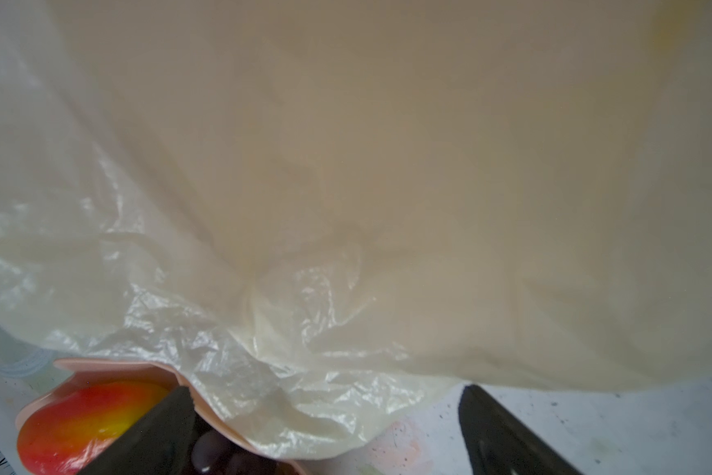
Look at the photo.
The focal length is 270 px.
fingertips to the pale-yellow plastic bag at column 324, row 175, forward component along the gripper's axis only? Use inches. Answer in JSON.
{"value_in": 3.2}

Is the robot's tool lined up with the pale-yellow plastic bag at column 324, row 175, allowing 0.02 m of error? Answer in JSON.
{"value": false}

